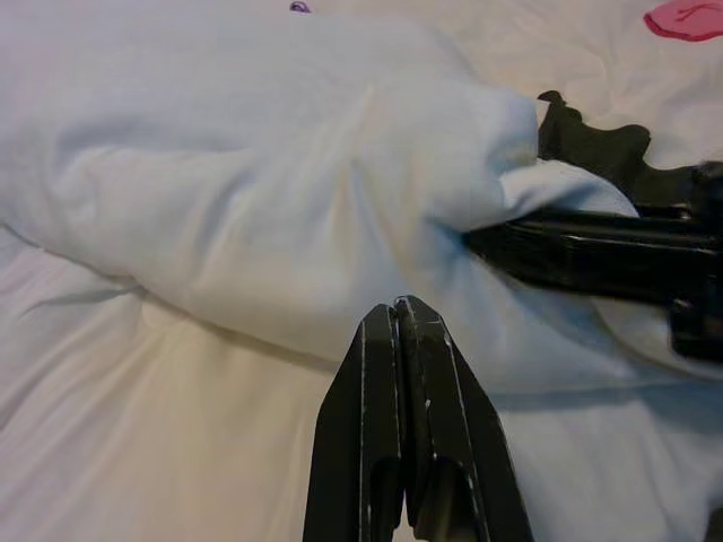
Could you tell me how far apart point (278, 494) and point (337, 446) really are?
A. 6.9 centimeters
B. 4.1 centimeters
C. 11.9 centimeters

C. 11.9 centimeters

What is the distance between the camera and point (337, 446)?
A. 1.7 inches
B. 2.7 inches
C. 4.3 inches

B. 2.7 inches

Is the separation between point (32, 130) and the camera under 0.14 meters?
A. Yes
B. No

B. No

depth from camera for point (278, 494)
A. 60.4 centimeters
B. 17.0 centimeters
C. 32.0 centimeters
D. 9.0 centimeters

B. 17.0 centimeters

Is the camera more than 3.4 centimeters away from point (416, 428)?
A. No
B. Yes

B. Yes

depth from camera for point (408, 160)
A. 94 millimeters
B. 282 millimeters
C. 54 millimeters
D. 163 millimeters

D. 163 millimeters

